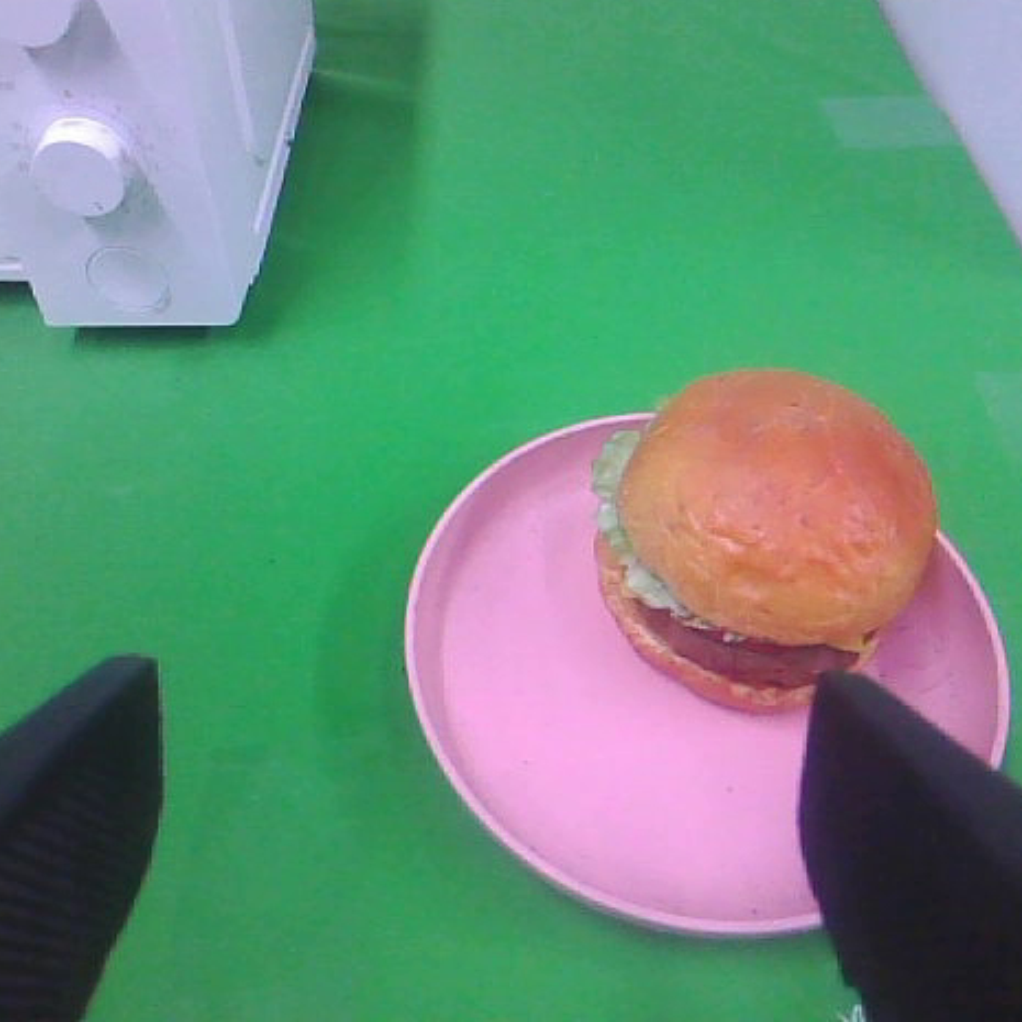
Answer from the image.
Which way along the image's horizontal axis does the burger need to go to meet the round white dial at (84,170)? Reply with left or right.
left

Would a robot that picked up the burger and carried it to the round flush button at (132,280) need to move it farther from the camera or closer to the camera?
farther

Horizontally in the photo, is the path from the burger to the round flush button to the right or to the left?
left

Direction in the image for moving the round white dial to the burger? Answer up or down.
down

Which way across the photo must the pink plate at (647,796) be dragged so that it reaches the round white dial? Answer right or left.
left

Fingers open to 8.7 centimeters. Is the round flush button narrow enough for them?
yes

To get to the burger, does the pink plate at (647,796) need to travel up or down in the frame?
up

